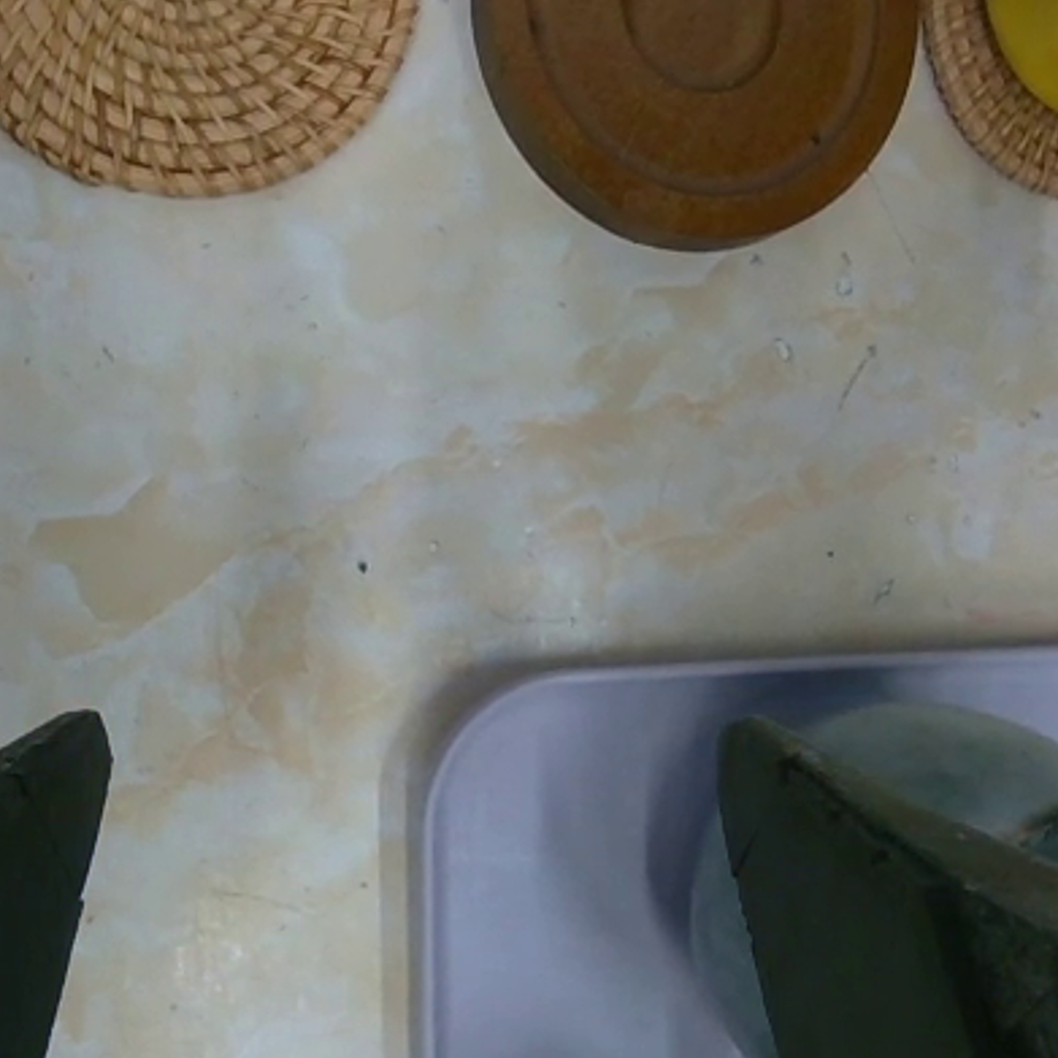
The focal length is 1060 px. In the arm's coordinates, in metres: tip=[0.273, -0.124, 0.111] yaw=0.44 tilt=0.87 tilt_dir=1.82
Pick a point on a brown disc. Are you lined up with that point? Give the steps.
Brown disc: pixel (696, 98)
Spot straight below the gripper: (326, 682)
Gap right in the image ≈ 0.084 m
Gap up in the image ≈ 0.135 m
Image right, in the arm's axes = (cos(yaw), sin(yaw)) = (cos(0.44), sin(0.44)) = (0.905, 0.426)
Image up, in the arm's axes = (-sin(yaw), cos(yaw)) = (-0.426, 0.905)
Move = gap right * image right + gap up * image up = 0.084 * (0.905, 0.426) + 0.135 * (-0.426, 0.905) = (0.019, 0.158) m
Target = tip + move = (0.273, -0.124) + (0.019, 0.158) = (0.292, 0.034) m
Length of the move = sqrt(0.019^2 + 0.158^2) = 0.159 m
Lined up (within 0.02 m)? 0.159 >= 0.02, so no
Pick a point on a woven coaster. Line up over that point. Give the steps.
Woven coaster: pixel (171, 77)
Spot straight below the gripper: (326, 682)
Gap right in the image ≈ -0.034 m
Gap up in the image ≈ 0.129 m
Image right, in the arm's axes = (cos(yaw), sin(yaw)) = (cos(0.44), sin(0.44)) = (0.905, 0.426)
Image up, in the arm's axes = (-sin(yaw), cos(yaw)) = (-0.426, 0.905)
Move = gap right * image right + gap up * image up = -0.034 * (0.905, 0.426) + 0.129 * (-0.426, 0.905) = (-0.086, 0.102) m
Target = tip + move = (0.273, -0.124) + (-0.086, 0.102) = (0.187, -0.022) m
Length of the move = sqrt((-0.086)^2 + 0.102^2) = 0.133 m
Lined up to begin with (within 0.02 m)? 0.133 >= 0.02, so no
